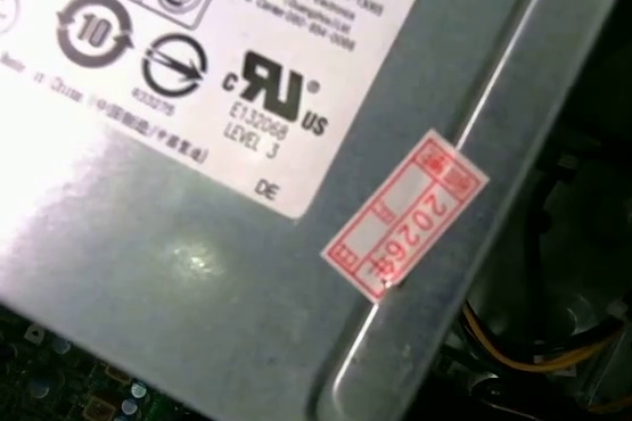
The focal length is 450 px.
The object referred to as the red stamped sticker is roughly 1.5 centimetres long.
